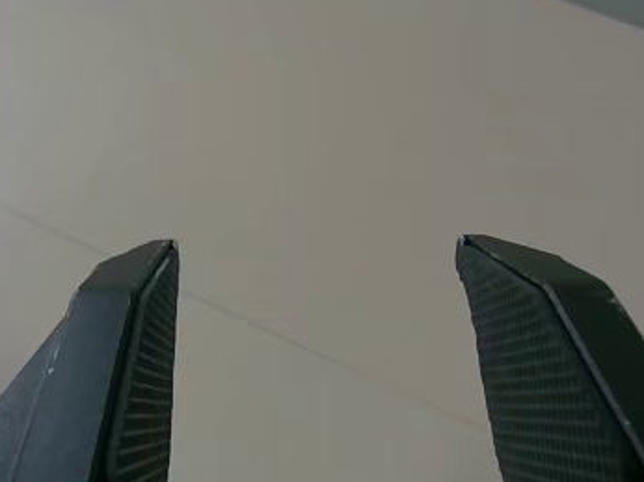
Prompt: Estimate the distance from the camera to the spot at pixel column 60, row 257.
Response: approximately 26.9 cm

Prompt: Is the spot at pixel column 93, row 399 at a shallower depth than the spot at pixel column 53, row 257? (Y/N)
Response: Y

Prompt: Is the spot at pixel column 105, row 216 or is the spot at pixel column 496, row 302 the farther one from the camera?
Response: the spot at pixel column 105, row 216

Prompt: Find the distance between the spot at pixel column 494, row 332 and the camera.
Response: approximately 9.4 cm

Prompt: How far are the spot at pixel column 60, row 332 and the spot at pixel column 496, row 302 from each other?
Response: approximately 5.2 cm

Prompt: Depth estimate for the spot at pixel column 60, row 332, please.
Response: approximately 7.4 cm

